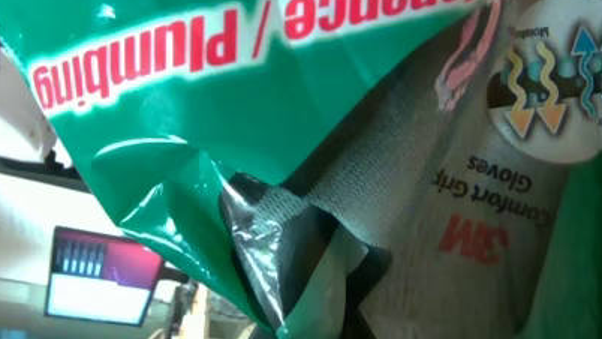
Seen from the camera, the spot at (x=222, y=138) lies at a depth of 7 centimeters.
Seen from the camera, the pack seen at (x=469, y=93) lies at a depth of 8 centimeters.
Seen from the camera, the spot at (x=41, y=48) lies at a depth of 7 centimeters.
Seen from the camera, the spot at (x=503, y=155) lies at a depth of 9 centimeters.
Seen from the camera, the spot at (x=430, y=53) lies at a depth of 7 centimeters.
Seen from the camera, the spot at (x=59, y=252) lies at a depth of 161 centimeters.
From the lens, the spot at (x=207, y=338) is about 154 centimeters away.
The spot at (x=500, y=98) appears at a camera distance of 8 centimeters.
